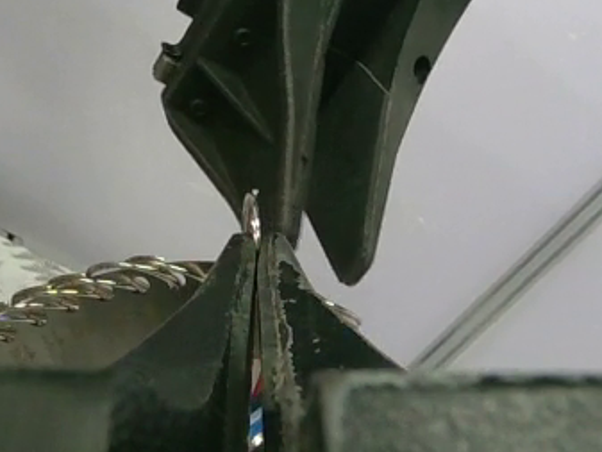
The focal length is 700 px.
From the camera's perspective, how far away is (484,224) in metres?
1.00

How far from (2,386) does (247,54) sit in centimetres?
21.1

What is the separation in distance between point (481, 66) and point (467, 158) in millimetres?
129

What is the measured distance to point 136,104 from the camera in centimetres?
81.4

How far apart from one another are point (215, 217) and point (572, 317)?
1.692ft

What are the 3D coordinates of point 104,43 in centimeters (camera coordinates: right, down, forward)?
(-22.3, -20.6, 76.7)

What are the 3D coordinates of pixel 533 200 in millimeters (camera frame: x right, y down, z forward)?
(324, -37, 997)

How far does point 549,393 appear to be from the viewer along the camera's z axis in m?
0.04

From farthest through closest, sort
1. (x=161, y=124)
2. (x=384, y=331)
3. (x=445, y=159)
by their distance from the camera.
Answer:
(x=384, y=331)
(x=445, y=159)
(x=161, y=124)

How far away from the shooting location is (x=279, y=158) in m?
0.20

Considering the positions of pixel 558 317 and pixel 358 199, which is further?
pixel 558 317

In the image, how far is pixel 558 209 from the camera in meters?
1.01

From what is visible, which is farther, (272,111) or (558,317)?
(558,317)

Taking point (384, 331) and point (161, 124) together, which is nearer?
point (161, 124)

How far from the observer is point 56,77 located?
0.78 metres

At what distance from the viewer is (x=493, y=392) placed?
35 mm

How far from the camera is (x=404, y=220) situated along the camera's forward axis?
3.217 feet

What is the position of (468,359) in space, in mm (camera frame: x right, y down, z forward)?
(249, 197, 1078)

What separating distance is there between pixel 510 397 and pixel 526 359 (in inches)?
42.25

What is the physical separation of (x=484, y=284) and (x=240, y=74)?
2.936ft

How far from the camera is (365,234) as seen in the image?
0.21 m

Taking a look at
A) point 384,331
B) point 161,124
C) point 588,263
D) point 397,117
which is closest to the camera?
point 397,117

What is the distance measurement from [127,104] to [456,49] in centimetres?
40.3
